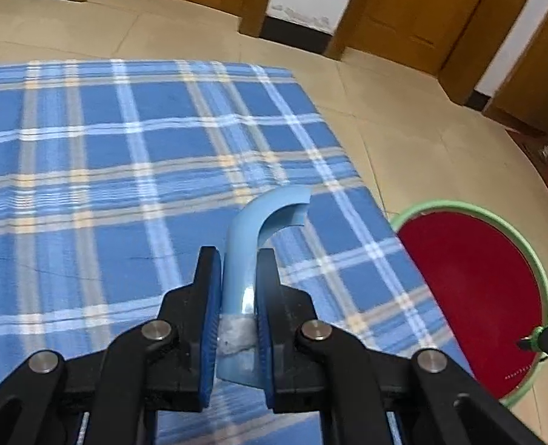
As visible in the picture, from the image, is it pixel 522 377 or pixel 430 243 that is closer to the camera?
pixel 522 377

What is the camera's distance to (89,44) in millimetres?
1225

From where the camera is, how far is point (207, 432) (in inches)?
6.78

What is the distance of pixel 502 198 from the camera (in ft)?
5.053

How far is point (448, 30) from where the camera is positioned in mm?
1896

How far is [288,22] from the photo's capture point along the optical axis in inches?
62.83

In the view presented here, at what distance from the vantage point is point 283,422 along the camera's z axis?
0.188 metres

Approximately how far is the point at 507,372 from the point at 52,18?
1.873 metres

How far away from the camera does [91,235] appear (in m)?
0.214

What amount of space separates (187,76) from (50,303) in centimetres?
25.6

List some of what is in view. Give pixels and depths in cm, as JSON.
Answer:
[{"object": "checked tablecloth", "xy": [16, 186], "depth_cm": 21.0}]

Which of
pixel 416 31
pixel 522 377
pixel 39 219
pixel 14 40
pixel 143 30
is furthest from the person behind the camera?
pixel 416 31

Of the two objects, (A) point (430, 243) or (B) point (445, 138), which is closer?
(A) point (430, 243)

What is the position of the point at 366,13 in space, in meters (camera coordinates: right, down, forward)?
(0.537, -1.127, 1.778)

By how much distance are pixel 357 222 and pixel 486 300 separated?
0.282 metres

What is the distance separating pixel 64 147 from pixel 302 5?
5.361 ft

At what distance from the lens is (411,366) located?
0.071 m

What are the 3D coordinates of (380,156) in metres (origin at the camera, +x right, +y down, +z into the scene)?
(0.412, -0.242, 1.380)
